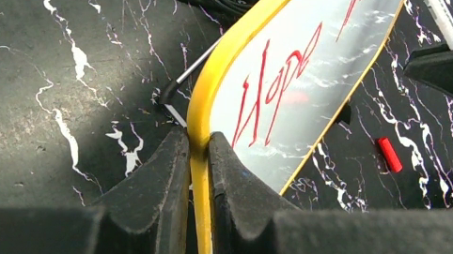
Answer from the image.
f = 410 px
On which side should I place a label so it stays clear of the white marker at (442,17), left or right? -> Left.
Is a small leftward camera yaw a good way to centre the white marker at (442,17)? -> No.
